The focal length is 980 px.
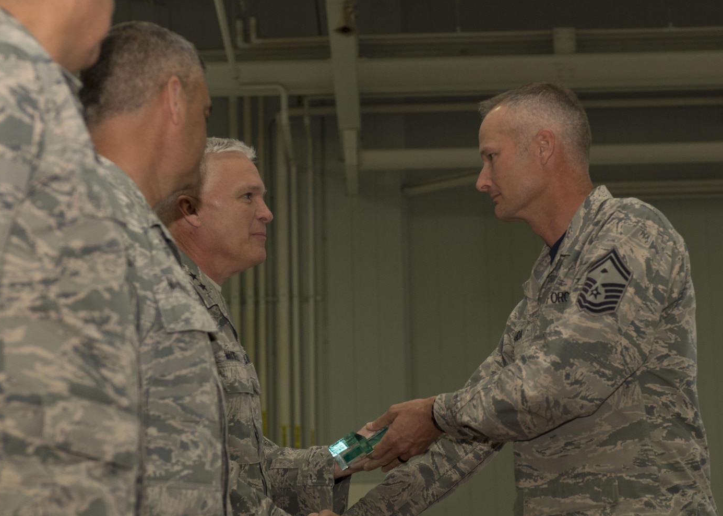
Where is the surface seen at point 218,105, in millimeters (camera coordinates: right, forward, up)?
(-1094, 7506, 1174)

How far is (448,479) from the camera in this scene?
3319 mm

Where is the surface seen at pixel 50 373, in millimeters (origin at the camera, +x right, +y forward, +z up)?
(-388, 1229, -145)

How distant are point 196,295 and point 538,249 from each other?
19.1 ft

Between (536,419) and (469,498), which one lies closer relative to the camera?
(536,419)

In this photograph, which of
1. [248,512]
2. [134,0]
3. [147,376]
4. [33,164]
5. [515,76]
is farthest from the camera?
[134,0]

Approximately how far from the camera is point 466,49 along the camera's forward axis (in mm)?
6557

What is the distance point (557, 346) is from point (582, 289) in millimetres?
158

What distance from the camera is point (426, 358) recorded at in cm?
737

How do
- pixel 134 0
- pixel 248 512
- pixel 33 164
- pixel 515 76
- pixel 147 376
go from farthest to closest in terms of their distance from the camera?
pixel 134 0, pixel 515 76, pixel 248 512, pixel 147 376, pixel 33 164

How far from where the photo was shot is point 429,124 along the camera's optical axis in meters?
7.53

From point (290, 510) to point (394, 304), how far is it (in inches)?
159

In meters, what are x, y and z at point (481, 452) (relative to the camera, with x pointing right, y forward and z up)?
(0.40, 3.32, -0.65)

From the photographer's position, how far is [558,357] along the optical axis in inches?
96.5

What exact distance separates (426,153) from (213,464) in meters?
5.20

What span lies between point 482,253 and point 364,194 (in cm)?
100

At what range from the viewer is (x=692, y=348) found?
258cm

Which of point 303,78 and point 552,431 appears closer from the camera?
point 552,431

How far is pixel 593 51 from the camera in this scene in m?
6.59

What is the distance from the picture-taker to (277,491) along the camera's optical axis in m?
3.21

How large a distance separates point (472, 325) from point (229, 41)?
2.77 m

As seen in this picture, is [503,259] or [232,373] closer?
[232,373]

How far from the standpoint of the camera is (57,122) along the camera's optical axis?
1.30 meters
